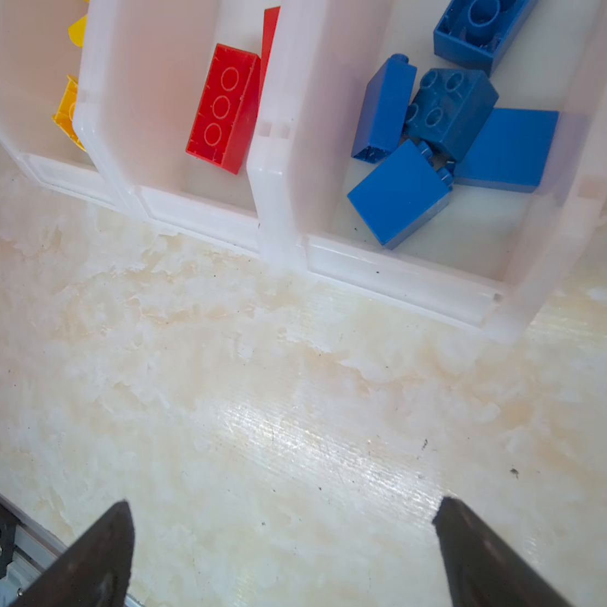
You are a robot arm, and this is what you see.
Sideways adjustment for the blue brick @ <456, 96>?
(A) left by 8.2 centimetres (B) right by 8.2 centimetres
B
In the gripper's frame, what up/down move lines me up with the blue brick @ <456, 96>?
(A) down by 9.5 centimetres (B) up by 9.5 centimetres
B
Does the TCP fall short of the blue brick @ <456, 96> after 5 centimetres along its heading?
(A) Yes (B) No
A
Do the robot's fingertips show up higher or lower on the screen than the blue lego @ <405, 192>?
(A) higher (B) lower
B
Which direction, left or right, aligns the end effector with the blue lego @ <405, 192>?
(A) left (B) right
B
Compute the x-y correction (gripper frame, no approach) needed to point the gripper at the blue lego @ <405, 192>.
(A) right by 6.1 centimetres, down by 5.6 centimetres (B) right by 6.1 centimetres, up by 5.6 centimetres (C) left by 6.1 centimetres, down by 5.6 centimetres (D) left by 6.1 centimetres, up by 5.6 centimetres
B
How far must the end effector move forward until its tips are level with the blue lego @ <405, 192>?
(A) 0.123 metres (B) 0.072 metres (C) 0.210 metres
A
